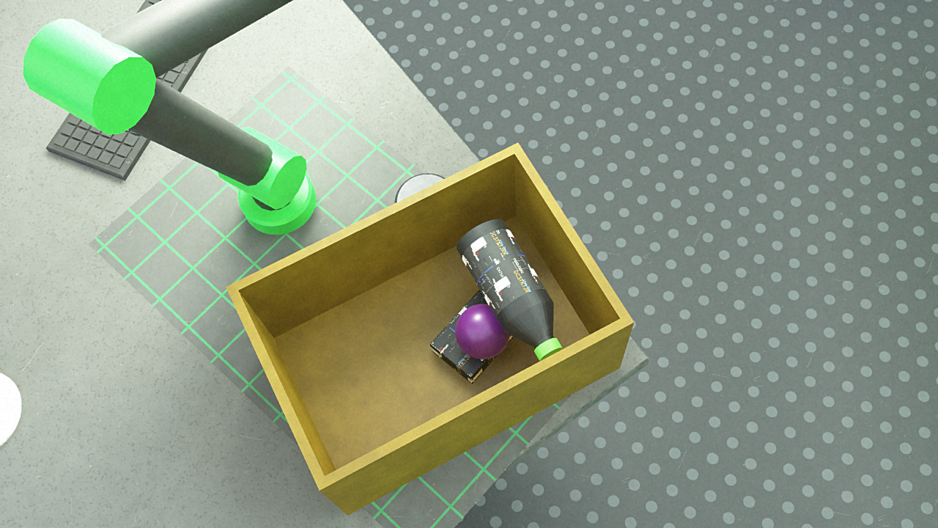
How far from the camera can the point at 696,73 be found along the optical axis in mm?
2311

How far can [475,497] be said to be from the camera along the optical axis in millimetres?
1139

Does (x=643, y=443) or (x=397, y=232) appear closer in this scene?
(x=397, y=232)

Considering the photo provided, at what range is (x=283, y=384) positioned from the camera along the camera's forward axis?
104.3 cm

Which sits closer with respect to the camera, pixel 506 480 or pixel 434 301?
pixel 434 301

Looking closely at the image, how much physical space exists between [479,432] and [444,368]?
119mm

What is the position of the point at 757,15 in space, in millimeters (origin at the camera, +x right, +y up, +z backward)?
(720, 619, -2369)

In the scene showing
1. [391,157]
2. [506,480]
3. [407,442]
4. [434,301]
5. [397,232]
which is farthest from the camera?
[506,480]

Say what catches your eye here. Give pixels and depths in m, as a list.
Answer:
- bottle (510, 285): 1.091 m

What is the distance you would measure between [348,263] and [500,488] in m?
0.94

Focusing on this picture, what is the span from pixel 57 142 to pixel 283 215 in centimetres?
36.6

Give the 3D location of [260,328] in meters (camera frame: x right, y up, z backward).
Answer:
(-0.245, -0.075, -1.114)

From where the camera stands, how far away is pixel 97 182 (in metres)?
1.34

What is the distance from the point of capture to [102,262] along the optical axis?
1290 millimetres

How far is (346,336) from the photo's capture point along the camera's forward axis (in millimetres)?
1226

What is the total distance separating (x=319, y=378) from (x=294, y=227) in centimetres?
21.4

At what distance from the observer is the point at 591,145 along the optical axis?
224.8cm

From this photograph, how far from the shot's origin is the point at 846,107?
7.387 feet
